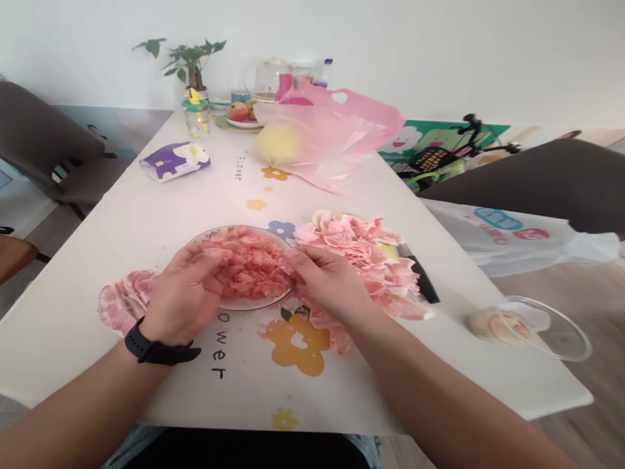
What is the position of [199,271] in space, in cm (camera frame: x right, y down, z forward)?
(-11.8, 5.4, 19.3)

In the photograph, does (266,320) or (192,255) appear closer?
(192,255)

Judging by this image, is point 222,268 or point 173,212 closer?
point 222,268

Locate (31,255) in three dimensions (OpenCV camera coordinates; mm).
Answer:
(-984, 102, 431)

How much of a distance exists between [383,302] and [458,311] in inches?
5.07

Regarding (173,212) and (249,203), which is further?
(249,203)

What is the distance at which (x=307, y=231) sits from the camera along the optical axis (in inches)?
16.42

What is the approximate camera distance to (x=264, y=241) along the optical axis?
13.48 inches

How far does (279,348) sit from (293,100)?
0.767m

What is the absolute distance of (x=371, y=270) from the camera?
399mm

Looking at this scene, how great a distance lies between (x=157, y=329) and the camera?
15.4 cm

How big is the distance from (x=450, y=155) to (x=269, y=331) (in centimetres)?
157.2

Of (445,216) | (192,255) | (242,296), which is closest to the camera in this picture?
(192,255)

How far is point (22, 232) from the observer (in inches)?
27.94

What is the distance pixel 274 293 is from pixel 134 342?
0.642 ft

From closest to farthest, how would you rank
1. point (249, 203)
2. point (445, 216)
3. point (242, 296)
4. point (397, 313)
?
1. point (242, 296)
2. point (397, 313)
3. point (249, 203)
4. point (445, 216)

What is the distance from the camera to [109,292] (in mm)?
199

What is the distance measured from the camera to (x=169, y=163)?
0.432 meters

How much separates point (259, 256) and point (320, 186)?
33.9cm

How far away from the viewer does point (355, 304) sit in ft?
0.798

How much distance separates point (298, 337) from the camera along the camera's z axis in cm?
30.5

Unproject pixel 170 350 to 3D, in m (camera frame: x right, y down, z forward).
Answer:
(-0.130, 0.148, 0.159)

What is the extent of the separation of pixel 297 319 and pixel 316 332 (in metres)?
0.033
